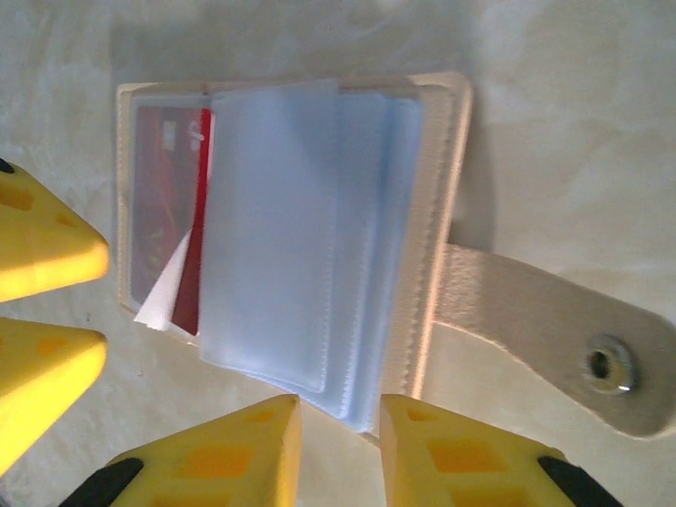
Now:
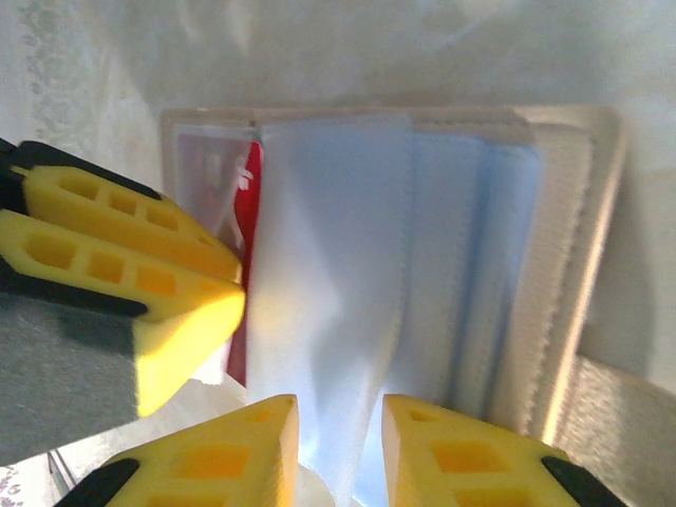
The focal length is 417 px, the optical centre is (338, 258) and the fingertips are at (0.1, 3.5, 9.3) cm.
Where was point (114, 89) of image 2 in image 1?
[56, 53]
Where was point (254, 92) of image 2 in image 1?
[206, 65]
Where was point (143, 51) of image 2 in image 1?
[93, 19]
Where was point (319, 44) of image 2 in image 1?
[267, 28]
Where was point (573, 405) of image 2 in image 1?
[448, 279]
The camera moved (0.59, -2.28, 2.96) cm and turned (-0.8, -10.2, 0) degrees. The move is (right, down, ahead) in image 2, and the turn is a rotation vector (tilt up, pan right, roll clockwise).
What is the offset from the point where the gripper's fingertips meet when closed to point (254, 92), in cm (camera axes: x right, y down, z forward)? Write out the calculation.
Same point in image 1: (206, 65)
Lens distortion: small
Without the rotation = (206, 65) rotated by (0.8, 10.2, 0) degrees = (284, 66)
Disparity in x = 284 - 254 = 30 px
Pixels from centre = 284 - 338 = -54 px
Depth = (focal length * move right - pixels from centre * move ahead) / disparity = (417 * 0.59 - (-54) * 2.96) / 30 = (246.03 - (-159.84)) / 30 = 405.87 / 30 = 13.5 cm
Right of the camera = (x - centre x) * depth / focal length = (254 - 338) * 13.5 / 417 = -2.7 cm
Down from the camera = (y - centre y) * depth / focal length = (92 - 258) * 13.5 / 417 = -5.4 cm
From the fingertips = (right, down, depth) - fingertips = (-2.7, -5.4, 13.5) - (0.1, 3.5, 9.3) = (-2.8, -8.9, 4.2) cm
If I closed now, would that point be between the fingertips? no
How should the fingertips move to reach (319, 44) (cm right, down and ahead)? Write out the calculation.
Same point in image 1: (267, 28)
Lens distortion: small
Without the rotation = (267, 28) rotated by (0.8, 10.2, 0) degrees = (342, 24)
Disparity in x = 342 - 319 = 23 px
Pixels from centre = 342 - 338 = 4 px
Depth = (focal length * move right - pixels from centre * move ahead) / disparity = (417 * 0.59 - 4 * 2.96) / 23 = (246.03 - 11.84) / 23 = 234.19 / 23 = 10.2 cm
Right of the camera = (x - centre x) * depth / focal length = (319 - 338) * 10.2 / 417 = -0.5 cm
Down from the camera = (y - centre y) * depth / focal length = (44 - 258) * 10.2 / 417 = -5.2 cm
From the fingertips = (right, down, depth) - fingertips = (-0.5, -5.2, 10.2) - (0.1, 3.5, 9.3) = (-0.6, -8.7, 0.9) cm
If I closed now, would that point be between the fingertips? no
